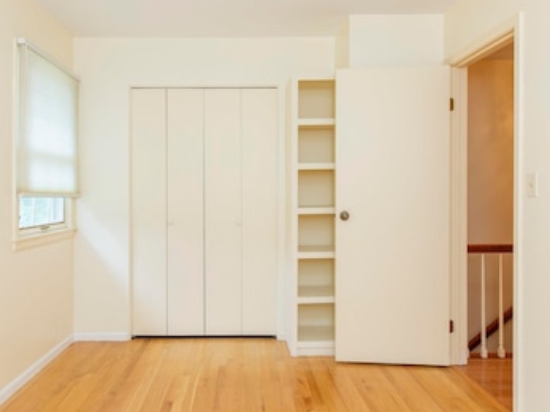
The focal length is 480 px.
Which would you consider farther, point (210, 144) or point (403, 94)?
point (210, 144)

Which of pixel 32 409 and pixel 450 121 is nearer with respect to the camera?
pixel 32 409

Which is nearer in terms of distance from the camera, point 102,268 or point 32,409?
point 32,409

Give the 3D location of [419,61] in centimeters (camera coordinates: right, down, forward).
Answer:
(98, -100, 334)

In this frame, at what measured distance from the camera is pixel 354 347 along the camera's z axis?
3.24m

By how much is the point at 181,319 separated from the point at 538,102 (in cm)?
282

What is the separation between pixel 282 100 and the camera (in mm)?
3707

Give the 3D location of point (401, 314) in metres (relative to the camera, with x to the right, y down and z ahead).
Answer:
(0.82, 0.71, 3.22)

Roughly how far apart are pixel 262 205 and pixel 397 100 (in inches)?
50.6

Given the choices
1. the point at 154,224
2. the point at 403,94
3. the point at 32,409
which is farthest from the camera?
the point at 154,224

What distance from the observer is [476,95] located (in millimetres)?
4206

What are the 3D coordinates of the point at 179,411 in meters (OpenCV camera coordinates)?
(-0.50, 1.07, 2.48)

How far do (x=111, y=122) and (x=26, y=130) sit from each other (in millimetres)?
948

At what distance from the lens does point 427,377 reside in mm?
3057

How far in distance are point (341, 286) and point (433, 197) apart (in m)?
0.84

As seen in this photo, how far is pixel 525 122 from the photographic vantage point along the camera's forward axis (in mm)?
2370

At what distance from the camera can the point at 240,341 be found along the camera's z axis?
372 centimetres

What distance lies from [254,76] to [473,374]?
258 cm

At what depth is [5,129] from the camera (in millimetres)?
2540

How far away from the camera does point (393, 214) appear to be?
3200 millimetres

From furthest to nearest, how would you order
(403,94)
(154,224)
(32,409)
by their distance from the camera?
(154,224), (403,94), (32,409)

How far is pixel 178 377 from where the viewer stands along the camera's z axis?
2942 millimetres

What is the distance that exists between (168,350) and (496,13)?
298cm
